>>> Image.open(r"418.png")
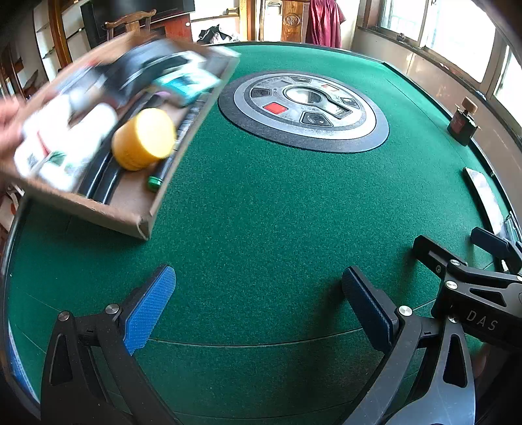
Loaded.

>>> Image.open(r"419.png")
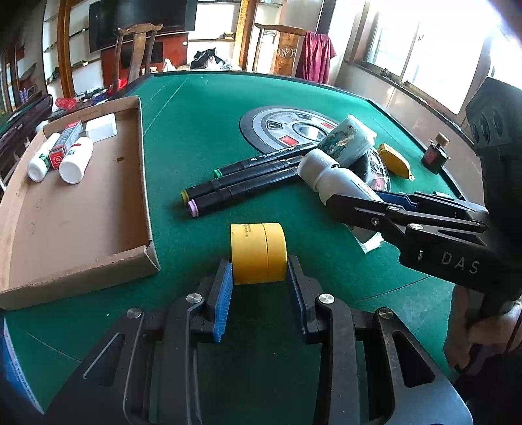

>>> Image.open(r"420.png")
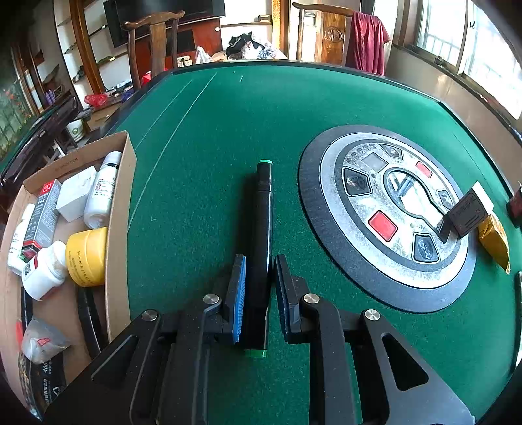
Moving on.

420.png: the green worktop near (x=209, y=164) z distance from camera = 19 centimeters
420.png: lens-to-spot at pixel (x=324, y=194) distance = 16 centimeters
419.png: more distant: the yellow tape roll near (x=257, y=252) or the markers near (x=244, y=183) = The markers
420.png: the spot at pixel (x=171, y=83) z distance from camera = 35 centimeters
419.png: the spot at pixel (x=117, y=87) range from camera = 63 centimeters
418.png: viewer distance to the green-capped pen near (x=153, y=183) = 13 centimeters
